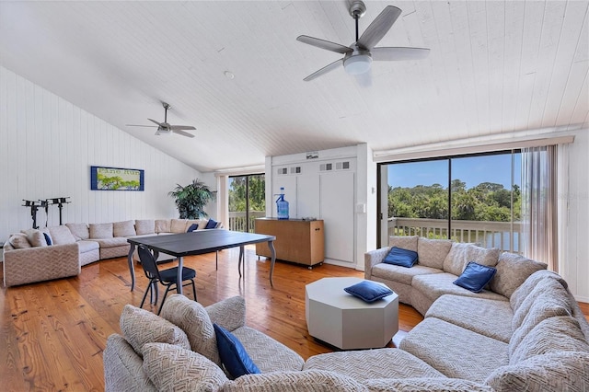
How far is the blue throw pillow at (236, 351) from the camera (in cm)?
111.4
